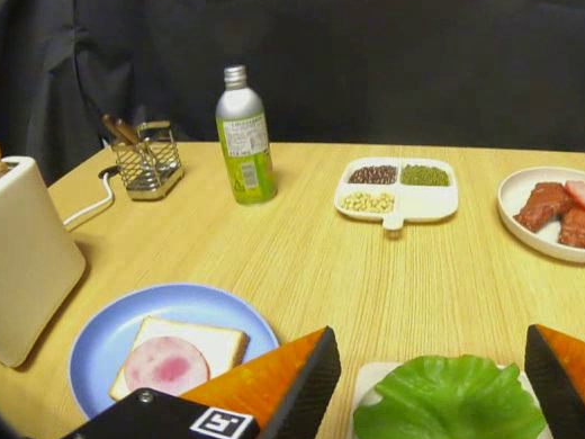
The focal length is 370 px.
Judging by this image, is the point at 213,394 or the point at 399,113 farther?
the point at 399,113

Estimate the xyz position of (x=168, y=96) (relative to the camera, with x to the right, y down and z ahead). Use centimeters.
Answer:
(-34.8, -33.9, 87.7)

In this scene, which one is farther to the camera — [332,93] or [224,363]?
[332,93]

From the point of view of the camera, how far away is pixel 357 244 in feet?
1.34

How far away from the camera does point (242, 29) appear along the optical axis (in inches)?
26.58

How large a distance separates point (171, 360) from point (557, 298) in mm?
349

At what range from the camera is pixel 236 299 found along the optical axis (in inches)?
12.24

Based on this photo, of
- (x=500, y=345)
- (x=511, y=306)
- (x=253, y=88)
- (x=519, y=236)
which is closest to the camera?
(x=500, y=345)

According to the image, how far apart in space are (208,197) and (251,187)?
9.4cm

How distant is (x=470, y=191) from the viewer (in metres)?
0.47

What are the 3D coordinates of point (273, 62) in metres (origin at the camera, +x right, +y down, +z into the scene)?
(-0.060, -0.356, 0.694)

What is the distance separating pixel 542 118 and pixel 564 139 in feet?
0.23

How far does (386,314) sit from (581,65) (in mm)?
605

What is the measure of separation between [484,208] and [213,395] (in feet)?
1.40

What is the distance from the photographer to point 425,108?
0.63 meters

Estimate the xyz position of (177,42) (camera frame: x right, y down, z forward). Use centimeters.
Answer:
(-31.8, -45.3, 76.3)

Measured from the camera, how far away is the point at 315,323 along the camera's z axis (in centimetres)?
31.9

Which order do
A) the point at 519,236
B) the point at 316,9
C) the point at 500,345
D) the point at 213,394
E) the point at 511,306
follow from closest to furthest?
the point at 213,394 → the point at 500,345 → the point at 511,306 → the point at 519,236 → the point at 316,9

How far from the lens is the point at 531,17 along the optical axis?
1.447 feet

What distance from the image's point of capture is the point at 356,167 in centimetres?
54.9

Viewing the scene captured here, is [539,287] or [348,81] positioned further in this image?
[348,81]

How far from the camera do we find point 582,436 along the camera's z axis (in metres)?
0.06

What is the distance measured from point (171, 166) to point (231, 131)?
19.9 centimetres
